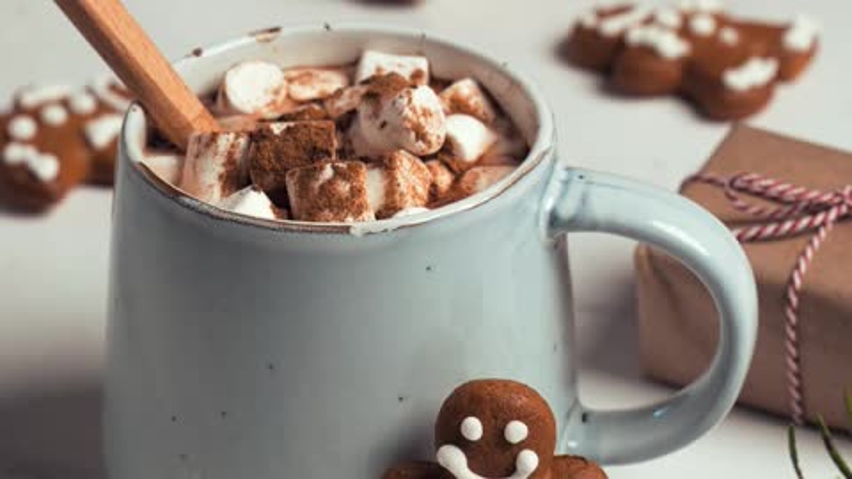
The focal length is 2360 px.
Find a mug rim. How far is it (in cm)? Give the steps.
Position in the image: (361, 227)
Edge pixels: (119, 149), (552, 125)
Apparent span = √((552 - 119)² + (149 - 125)²) = 434 px
True span ≈ 8.6 cm
Depth = focal length · true span / apparent span = 2360 · 8.6 / 434 = 46.8 cm
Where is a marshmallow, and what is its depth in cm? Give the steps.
Position in the image: (398, 119)
Edge pixels: (355, 121), (444, 117)
Apparent span = √((444 - 355)² + (121 - 117)²) = 89 px
True span ≈ 1.8 cm
Depth = focal length · true span / apparent span = 2360 · 1.8 / 89 = 47.7 cm
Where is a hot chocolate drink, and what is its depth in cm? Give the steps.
Position in the image: (343, 142)
Edge pixels: (144, 160), (517, 132)
Apparent span = √((517 - 144)² + (160 - 132)²) = 374 px
True span ≈ 7.5 cm
Depth = focal length · true span / apparent span = 2360 · 7.5 / 374 = 47.3 cm
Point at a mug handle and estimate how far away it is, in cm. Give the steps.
Position in the image: (700, 258)
Edge pixels: (639, 183), (682, 446)
Apparent span = √((682 - 639)² + (446 - 183)²) = 266 px
True span ≈ 5.3 cm
Depth = focal length · true span / apparent span = 2360 · 5.3 / 266 = 47.0 cm
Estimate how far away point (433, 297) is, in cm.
45.4
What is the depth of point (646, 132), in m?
0.649
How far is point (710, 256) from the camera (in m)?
0.468
